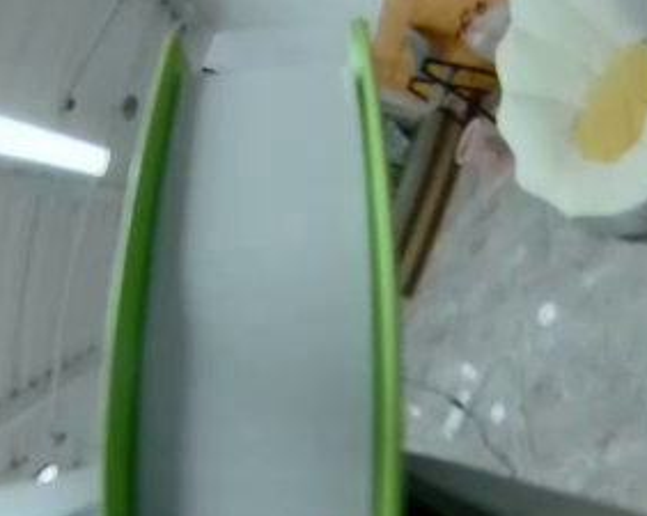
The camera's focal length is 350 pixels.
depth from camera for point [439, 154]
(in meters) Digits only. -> 2.745
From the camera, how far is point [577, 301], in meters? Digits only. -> 0.972
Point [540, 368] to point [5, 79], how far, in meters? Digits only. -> 2.736
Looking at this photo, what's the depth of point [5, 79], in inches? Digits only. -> 50.4
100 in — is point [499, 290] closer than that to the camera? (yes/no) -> yes
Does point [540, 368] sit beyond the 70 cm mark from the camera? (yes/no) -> yes
